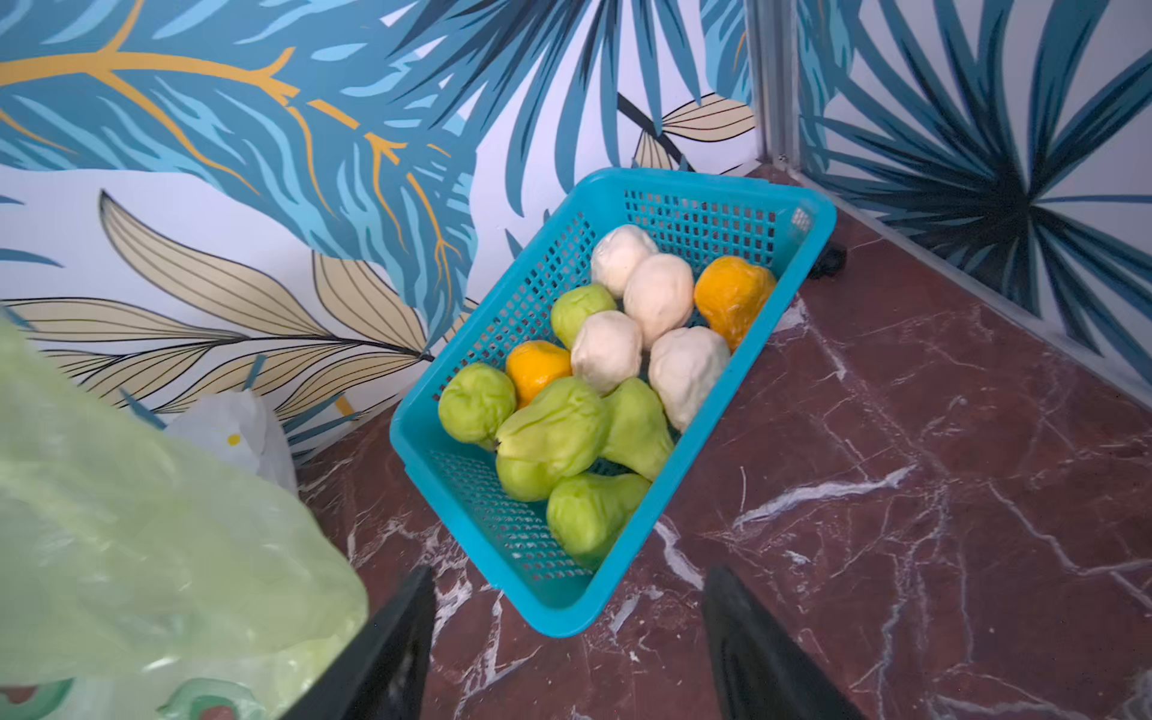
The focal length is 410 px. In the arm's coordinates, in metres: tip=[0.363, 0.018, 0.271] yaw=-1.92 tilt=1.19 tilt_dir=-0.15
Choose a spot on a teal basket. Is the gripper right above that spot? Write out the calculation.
Teal basket: at (705, 216)
Spot straight below the gripper: (732, 666)
Error right in the image ≈ 0.065 m (measured parallel to the ground, though from here the point appears left of the landing spot)
Error up in the image ≈ 0.324 m
Image right, in the arm's axes = (cos(yaw), sin(yaw)) = (cos(-1.92), sin(-1.92)) = (-0.342, -0.940)
Image up, in the arm's axes = (-sin(yaw), cos(yaw)) = (0.940, -0.342)
Move = error right · image right + error up · image up = 0.065 · (-0.342, -0.940) + 0.324 · (0.940, -0.342) = (0.282, -0.172) m
New position = tip + move = (0.363, 0.018) + (0.282, -0.172) = (0.645, -0.154) m
Length of the move = √(0.282² + (-0.172)²) = 0.330 m
Lined up (within 0.02 m)? 0.330 ≥ 0.02, so no
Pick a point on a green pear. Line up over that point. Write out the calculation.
Green pear: at (638, 446)
Spot straight below the gripper: (732, 666)
Error right in the image ≈ -0.036 m
Error up in the image ≈ 0.136 m
Image right, in the arm's axes = (cos(yaw), sin(yaw)) = (cos(-1.92), sin(-1.92)) = (-0.342, -0.940)
Image up, in the arm's axes = (-sin(yaw), cos(yaw)) = (0.940, -0.342)
Move = error right · image right + error up · image up = -0.036 · (-0.342, -0.940) + 0.136 · (0.940, -0.342) = (0.140, -0.013) m
New position = tip + move = (0.363, 0.018) + (0.140, -0.013) = (0.503, 0.005) m
Length of the move = √(0.140² + (-0.013)²) = 0.141 m
Lined up already (within 0.02 m)? 0.141 ≥ 0.02, so no
